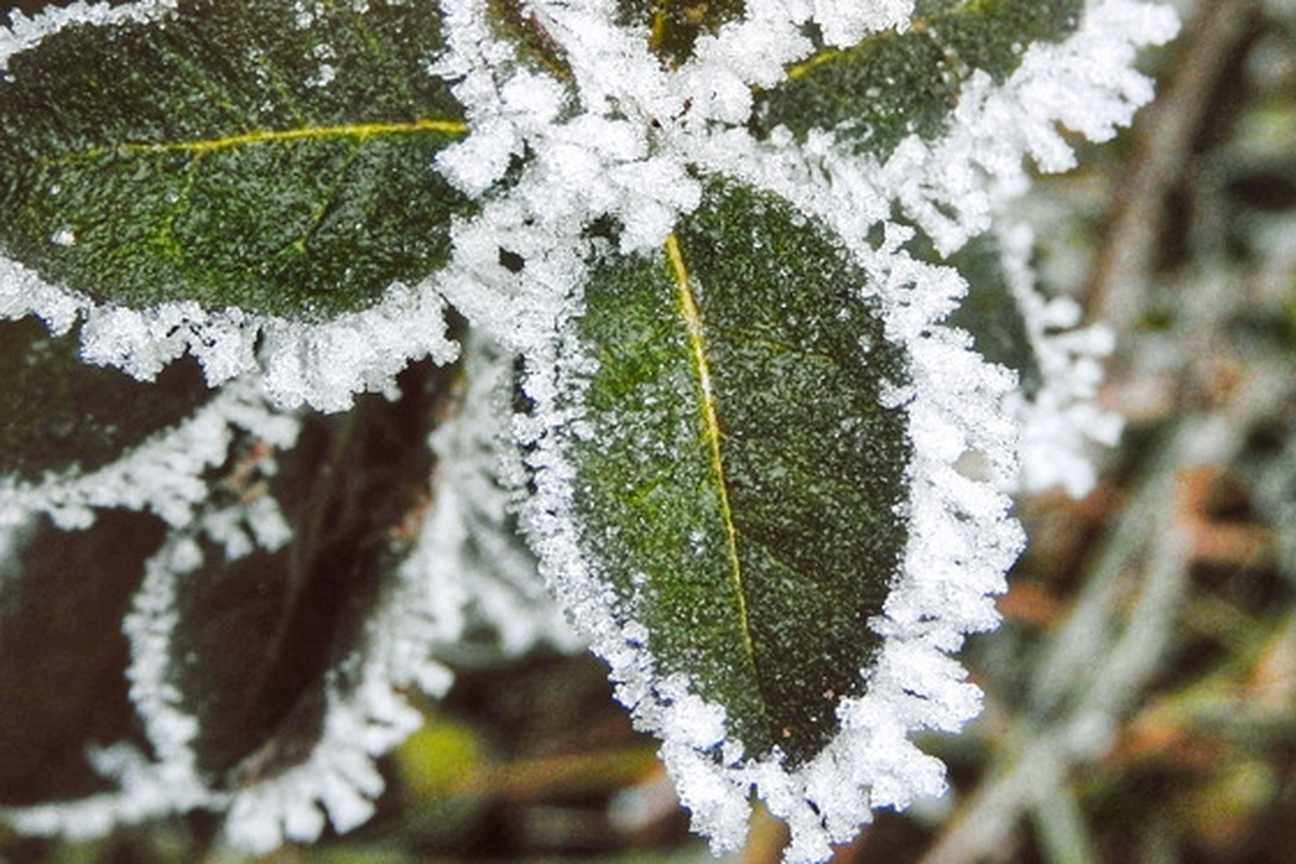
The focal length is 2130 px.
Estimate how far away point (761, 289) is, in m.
0.134
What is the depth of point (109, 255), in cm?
12.9
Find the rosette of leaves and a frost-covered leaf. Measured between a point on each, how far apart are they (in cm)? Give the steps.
Rosette of leaves: pixel (537, 206), depth ≈ 13.4 cm
Frost-covered leaf: pixel (770, 507), depth ≈ 13.0 cm
Difference across the image ≈ 2.3 cm
Depth difference = 13.4 − 13.0 = 0.4 cm
Distance = √(difference across the image² + depth difference²) = √(2.3² + 0.4²) = 2.3 cm
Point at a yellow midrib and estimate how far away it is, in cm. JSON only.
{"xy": [714, 437], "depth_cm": 13.0}
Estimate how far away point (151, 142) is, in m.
0.130
